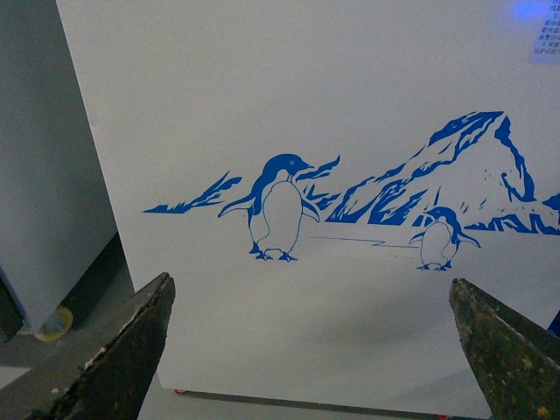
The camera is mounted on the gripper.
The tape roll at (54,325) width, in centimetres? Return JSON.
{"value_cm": 4.5}
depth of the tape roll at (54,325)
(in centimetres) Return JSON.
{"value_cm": 65.4}
